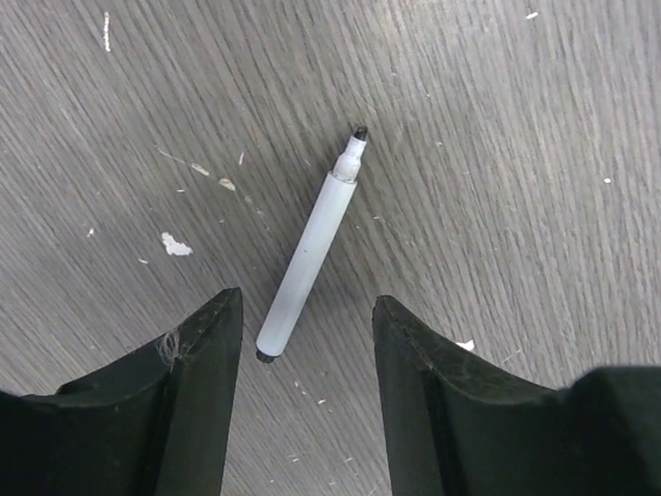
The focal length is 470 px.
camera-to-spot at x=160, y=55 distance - 12.4cm
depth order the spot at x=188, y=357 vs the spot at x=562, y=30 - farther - the spot at x=562, y=30
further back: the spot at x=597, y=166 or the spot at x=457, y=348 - the spot at x=597, y=166
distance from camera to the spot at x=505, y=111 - 13.5cm
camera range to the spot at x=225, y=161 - 13.9cm
